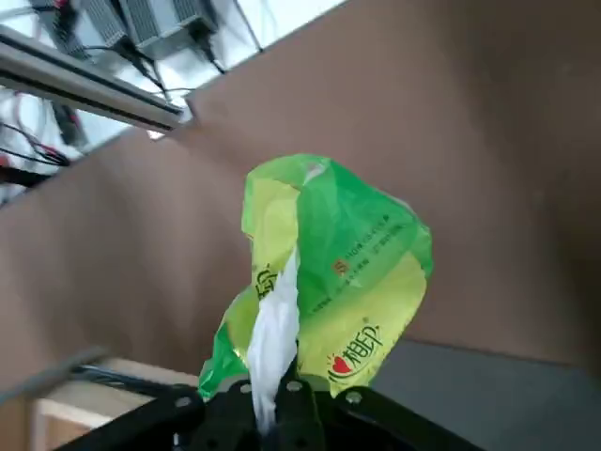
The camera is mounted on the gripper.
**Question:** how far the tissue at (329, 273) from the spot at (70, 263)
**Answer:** Around 27.4 in.

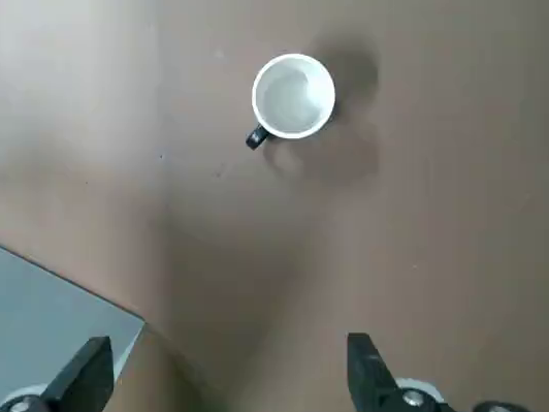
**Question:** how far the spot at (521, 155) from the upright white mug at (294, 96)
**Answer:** Around 12.5 in.

